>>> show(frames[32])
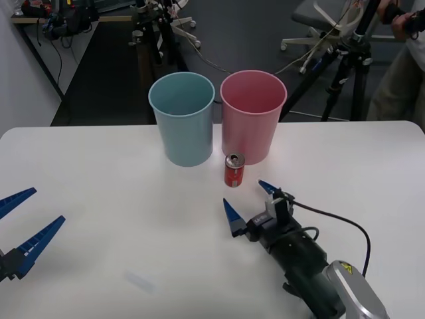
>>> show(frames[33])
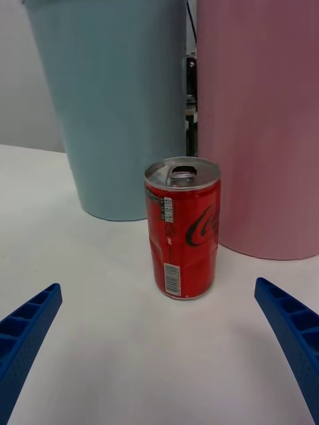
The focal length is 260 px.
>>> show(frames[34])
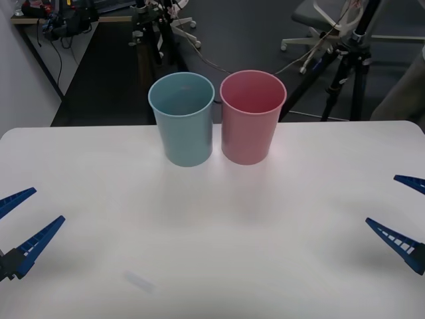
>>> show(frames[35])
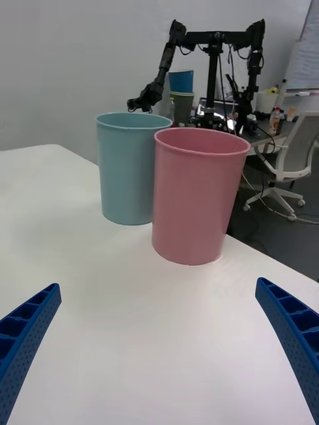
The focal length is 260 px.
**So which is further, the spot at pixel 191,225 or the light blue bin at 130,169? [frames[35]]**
the light blue bin at 130,169

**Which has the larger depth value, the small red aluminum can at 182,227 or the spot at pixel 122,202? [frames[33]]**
the spot at pixel 122,202

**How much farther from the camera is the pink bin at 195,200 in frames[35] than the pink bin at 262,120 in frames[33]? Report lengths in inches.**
9.5 in

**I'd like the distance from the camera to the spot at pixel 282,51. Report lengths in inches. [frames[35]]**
121.2 in

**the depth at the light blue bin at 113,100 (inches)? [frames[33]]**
9.4 in

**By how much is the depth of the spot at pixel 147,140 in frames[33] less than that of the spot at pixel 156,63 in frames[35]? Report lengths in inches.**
64.3 in

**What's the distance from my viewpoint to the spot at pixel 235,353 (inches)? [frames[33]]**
6.8 in

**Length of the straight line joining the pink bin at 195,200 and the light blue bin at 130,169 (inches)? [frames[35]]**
6.8 in

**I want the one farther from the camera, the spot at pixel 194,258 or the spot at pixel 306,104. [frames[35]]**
the spot at pixel 306,104

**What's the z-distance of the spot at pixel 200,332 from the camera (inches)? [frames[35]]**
14.8 in

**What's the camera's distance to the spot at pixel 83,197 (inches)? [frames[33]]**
12.9 in

